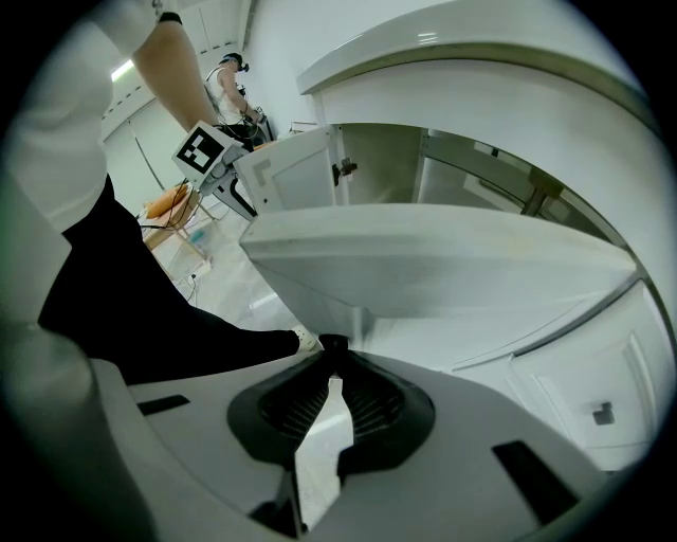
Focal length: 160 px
Input: Give me the range from the camera to the spot at pixel <386, 132>. Round it.
Output: Estimated at 41 centimeters.
Input: At what distance from the camera does the spot at pixel <350, 184> appear? Round it.
Output: Depth: 47 centimeters.
Input: how far away is the spot at pixel <386, 132> from the spot at pixel <432, 380>
Round it.
Output: Roughly 63 centimeters in a straight line.
